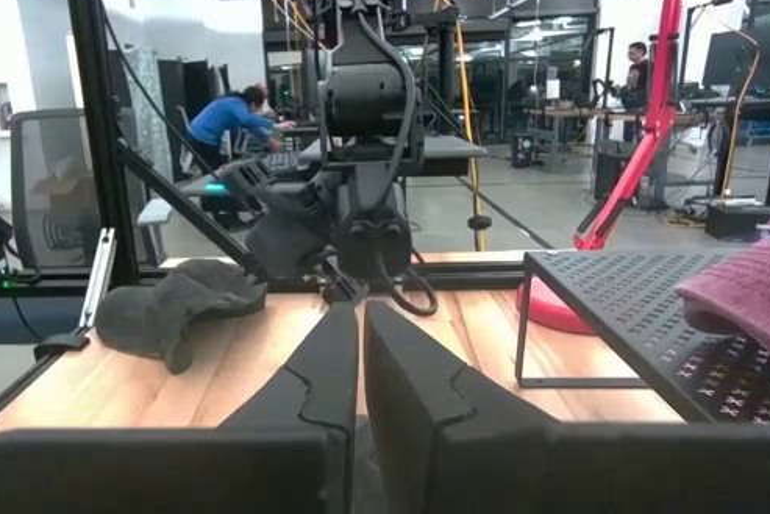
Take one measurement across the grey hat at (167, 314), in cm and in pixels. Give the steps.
Physical size ~ 17.1 cm
Edges: (121, 351), (232, 264)
Size in pixels = sqrt((232 - 121)**2 + (351 - 264)**2) = 141 px
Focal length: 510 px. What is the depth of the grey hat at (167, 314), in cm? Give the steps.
Depth = focal length * physical size / size in pixels = 510 * 17.1 / 141 = 61.9 cm
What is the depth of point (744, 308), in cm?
20.9
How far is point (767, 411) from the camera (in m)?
0.226
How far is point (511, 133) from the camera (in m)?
4.938
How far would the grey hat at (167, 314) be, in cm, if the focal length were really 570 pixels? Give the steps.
Depth = focal length * physical size / size in pixels = 570 * 17.1 / 141 = 69.1 cm
